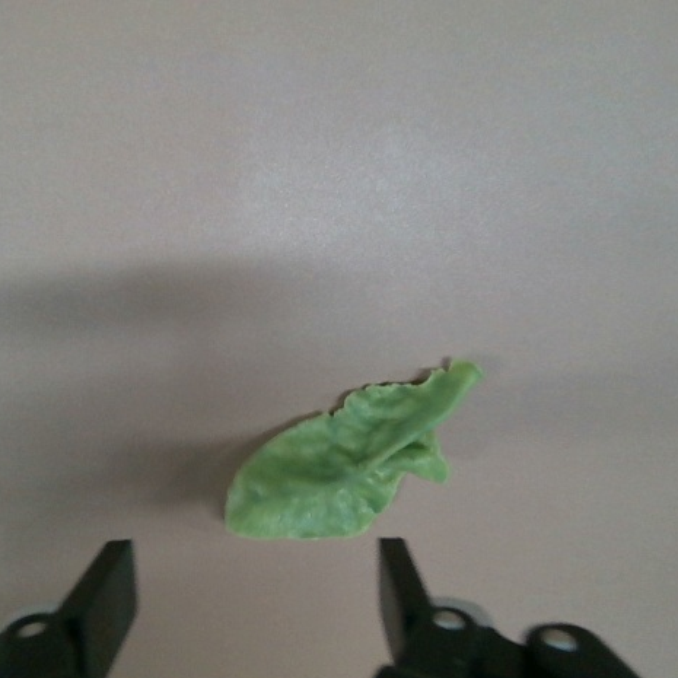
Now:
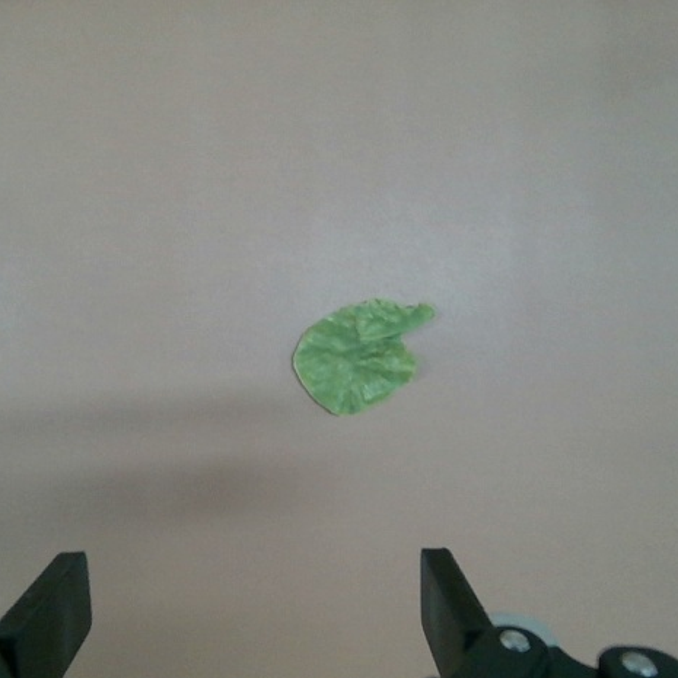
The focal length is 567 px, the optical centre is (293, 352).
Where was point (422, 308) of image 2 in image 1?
[453, 370]
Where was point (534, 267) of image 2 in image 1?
[671, 277]
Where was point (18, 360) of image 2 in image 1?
out of view
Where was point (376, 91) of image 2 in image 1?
out of view
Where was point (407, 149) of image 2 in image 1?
[423, 43]
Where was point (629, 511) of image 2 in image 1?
out of view
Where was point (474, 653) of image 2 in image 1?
on the gripper
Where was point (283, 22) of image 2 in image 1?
out of view
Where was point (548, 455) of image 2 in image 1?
out of view
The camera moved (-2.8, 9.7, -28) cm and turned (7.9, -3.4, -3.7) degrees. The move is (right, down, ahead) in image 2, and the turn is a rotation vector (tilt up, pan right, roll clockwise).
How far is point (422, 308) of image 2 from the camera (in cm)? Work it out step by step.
Match in image 1: (453, 370)
Lens distortion: small
With the camera's turn undone = (453, 370) rotated by (-7.9, 3.4, 3.7) degrees = (489, 462)
Disparity in y = 462 - 308 = 154 px
Pixels from centre = 462 - 352 = 110 px
Depth = (focal length * move down - pixels from centre * move ahead) / disparity = (567 * 9.7 - 110 * (-28)) / 154 = (5499.9 - (-3080)) / 154 = 8579.9 / 154 = 55.7 cm
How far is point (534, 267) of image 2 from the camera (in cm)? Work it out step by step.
Match in image 1: (671, 277)
Lens distortion: small
With the camera's turn undone = (671, 277) rotated by (-7.9, 3.4, 3.7) degrees = (721, 381)
Disparity in x = 721 - 534 = 187 px
Pixels from centre = 721 - 293 = 428 px
Depth = (focal length * move right - pixels from centre * move ahead) / disparity = (567 * (-2.8) - 428 * (-28)) / 187 = (-1587.6 - (-11984)) / 187 = 10396.4 / 187 = 55.6 cm
